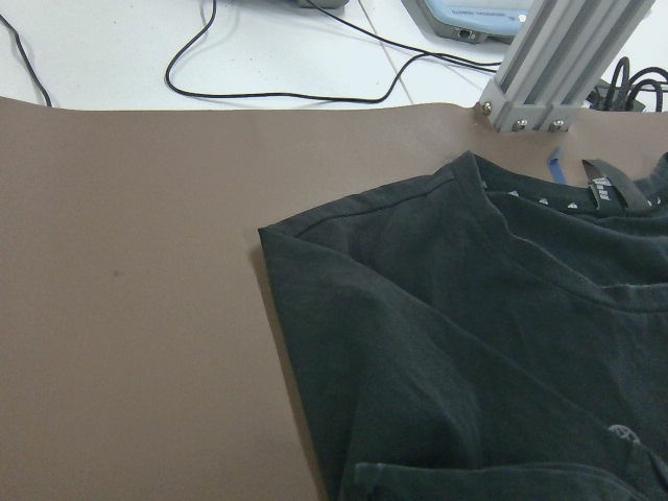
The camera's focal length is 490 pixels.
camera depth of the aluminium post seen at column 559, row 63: 0.306 metres
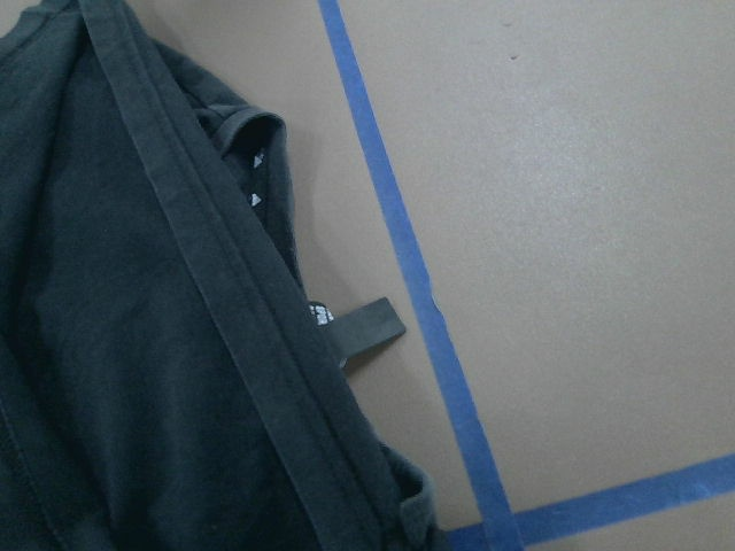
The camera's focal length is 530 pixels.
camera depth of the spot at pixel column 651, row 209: 0.201 metres
